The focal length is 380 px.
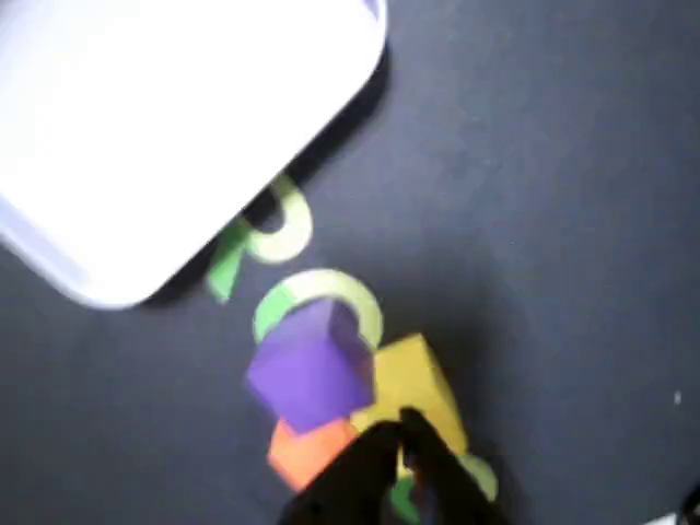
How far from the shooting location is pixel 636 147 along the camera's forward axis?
0.331 feet

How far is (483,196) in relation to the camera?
10.8cm

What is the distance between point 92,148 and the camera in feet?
0.368

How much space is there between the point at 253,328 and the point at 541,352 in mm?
98

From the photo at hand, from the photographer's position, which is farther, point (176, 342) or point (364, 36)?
point (176, 342)

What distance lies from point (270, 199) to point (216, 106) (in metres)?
0.029

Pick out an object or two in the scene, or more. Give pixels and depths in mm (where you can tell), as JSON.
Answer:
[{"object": "purple block", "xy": [311, 368]}, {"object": "tray", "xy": [165, 131], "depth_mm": 109}]

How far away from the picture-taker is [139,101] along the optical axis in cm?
10.7

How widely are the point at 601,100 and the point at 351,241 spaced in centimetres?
7.5

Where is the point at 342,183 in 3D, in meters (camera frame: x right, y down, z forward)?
(-0.001, -0.024, 0.109)

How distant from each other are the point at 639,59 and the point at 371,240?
8.2cm

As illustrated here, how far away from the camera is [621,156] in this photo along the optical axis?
102 millimetres

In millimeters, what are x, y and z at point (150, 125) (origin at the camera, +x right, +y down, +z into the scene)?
(-56, -41, 109)

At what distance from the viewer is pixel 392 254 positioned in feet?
0.384

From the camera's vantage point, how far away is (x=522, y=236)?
0.112 meters

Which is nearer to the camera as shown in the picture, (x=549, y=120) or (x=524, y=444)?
(x=549, y=120)

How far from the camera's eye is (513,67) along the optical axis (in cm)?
9.6
